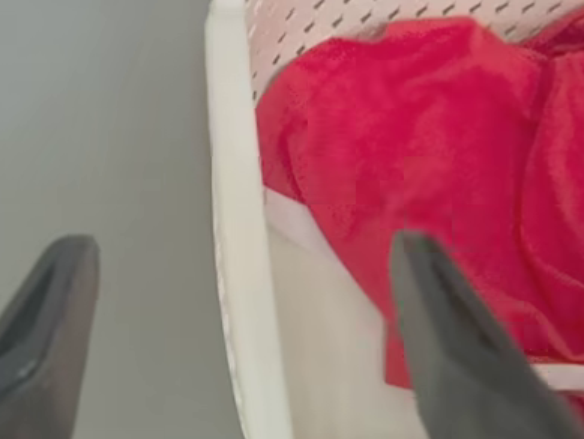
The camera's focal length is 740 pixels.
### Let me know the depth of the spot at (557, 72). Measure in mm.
299 millimeters

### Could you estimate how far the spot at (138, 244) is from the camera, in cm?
32.8 centimeters

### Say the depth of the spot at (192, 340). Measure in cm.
32.3 centimeters

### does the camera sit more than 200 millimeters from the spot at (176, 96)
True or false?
true

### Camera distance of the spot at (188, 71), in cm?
34.5 centimeters

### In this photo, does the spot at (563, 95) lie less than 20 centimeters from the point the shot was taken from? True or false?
false

